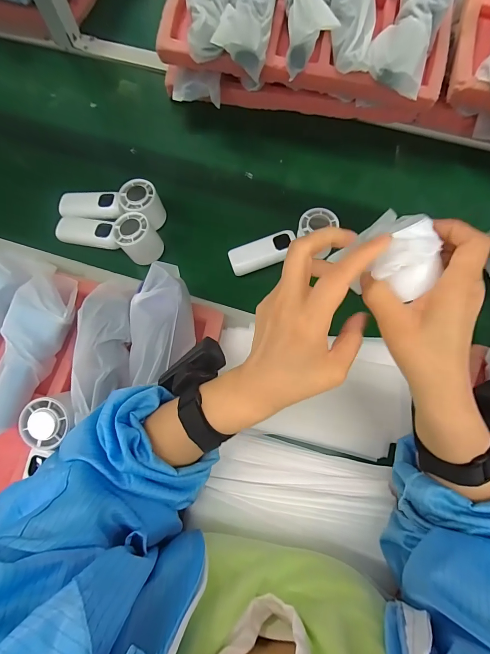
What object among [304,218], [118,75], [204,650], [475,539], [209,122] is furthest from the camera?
[118,75]

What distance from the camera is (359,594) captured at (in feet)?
0.85

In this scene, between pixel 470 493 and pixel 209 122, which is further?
pixel 209 122

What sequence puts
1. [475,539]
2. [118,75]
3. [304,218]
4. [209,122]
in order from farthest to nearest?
1. [118,75]
2. [209,122]
3. [304,218]
4. [475,539]

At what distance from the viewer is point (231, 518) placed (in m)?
0.35

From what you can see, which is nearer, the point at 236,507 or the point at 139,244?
the point at 236,507

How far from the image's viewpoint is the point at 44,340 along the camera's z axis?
1.260ft

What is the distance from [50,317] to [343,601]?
1.314ft

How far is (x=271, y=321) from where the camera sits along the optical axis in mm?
250

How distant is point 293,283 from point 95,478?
0.742 feet

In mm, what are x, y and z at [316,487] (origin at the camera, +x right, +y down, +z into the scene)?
(82, 184, 373)

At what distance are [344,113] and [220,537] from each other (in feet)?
2.13

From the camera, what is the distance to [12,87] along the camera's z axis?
708 millimetres

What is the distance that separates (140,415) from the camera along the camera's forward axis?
307 millimetres

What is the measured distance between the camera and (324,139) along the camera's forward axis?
58.6 cm

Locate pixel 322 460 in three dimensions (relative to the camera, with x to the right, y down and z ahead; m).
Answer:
(0.092, 0.159, 0.387)

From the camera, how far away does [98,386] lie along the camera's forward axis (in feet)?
1.17

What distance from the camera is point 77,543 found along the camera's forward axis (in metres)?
0.22

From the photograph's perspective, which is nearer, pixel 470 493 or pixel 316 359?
pixel 316 359

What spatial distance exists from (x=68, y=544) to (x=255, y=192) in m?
0.58

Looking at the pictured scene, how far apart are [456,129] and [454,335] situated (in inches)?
20.31

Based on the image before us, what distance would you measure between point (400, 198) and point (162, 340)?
0.59m

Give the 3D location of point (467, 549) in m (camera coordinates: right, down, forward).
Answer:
(0.176, 0.176, 0.257)
